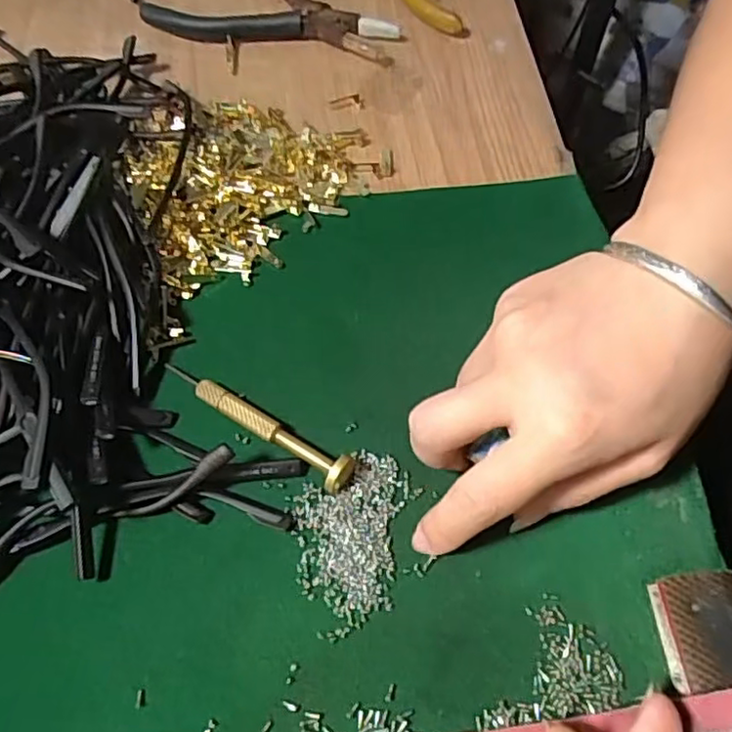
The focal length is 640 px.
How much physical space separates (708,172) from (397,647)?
195 millimetres

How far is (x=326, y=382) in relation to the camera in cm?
27.7

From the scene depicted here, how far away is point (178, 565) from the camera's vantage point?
0.24 m

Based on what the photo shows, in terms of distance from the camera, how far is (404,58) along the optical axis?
1.258ft

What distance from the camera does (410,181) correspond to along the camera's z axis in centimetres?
33.5

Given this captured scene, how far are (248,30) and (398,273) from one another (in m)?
0.19

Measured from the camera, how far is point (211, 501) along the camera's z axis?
250 millimetres

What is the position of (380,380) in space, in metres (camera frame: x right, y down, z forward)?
(0.006, 0.006, 0.276)

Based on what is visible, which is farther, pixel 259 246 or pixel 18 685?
pixel 259 246

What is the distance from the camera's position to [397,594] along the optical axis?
0.23 metres

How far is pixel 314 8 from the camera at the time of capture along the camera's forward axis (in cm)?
38.6

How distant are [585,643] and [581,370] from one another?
9.9 cm

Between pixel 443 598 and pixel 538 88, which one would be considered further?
pixel 538 88

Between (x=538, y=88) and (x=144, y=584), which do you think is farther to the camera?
(x=538, y=88)

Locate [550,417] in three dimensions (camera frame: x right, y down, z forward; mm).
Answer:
(57, 16, 199)

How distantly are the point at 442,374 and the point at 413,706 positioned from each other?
12.8cm

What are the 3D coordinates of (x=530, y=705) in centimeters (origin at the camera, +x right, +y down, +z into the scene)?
(5.5, 11.4, 21.4)

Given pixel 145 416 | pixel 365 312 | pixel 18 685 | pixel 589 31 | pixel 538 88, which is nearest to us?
pixel 18 685

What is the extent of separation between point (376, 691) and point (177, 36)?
378 millimetres

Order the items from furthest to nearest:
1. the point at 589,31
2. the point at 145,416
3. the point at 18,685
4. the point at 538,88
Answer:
the point at 589,31 > the point at 538,88 > the point at 145,416 > the point at 18,685

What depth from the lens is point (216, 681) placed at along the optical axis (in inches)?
8.69

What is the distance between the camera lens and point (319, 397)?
0.27m

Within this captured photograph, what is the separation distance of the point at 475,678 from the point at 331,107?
293 millimetres
